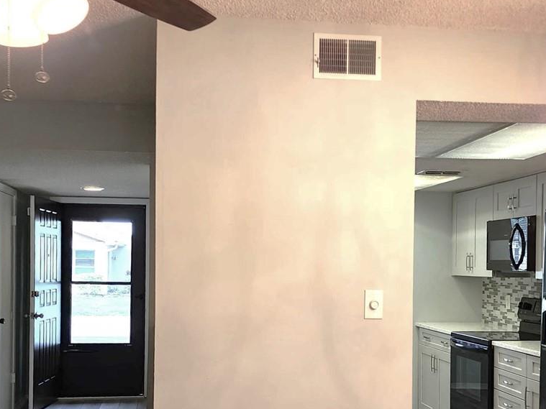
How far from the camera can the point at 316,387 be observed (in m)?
2.84

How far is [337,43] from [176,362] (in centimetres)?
144

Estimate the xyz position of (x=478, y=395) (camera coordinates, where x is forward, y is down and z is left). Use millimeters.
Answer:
(5098, 1404, -1503)

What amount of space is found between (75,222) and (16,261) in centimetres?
105

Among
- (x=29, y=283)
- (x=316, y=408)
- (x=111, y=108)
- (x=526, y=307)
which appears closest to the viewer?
(x=316, y=408)

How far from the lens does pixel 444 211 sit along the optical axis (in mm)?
6656

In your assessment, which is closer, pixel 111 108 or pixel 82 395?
pixel 111 108

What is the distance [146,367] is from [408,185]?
4256mm

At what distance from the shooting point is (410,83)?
2987 millimetres

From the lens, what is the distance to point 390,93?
2.98 meters

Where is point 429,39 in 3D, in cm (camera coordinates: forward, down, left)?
(301, -68, -65)

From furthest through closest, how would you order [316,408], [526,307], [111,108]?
1. [526,307]
2. [111,108]
3. [316,408]

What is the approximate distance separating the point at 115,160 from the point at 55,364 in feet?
10.6

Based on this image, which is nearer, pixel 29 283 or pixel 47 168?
pixel 47 168

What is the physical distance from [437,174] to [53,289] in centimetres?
397

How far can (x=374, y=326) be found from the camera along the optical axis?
2.89 meters

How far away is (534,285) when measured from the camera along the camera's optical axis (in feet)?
18.4

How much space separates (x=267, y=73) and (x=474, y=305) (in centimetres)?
436

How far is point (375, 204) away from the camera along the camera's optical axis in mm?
2935

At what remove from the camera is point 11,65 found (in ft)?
12.1

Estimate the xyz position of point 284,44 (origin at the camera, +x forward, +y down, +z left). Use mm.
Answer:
(2933, -638, -47)

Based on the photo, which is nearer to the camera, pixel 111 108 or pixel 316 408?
pixel 316 408

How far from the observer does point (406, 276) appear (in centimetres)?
293
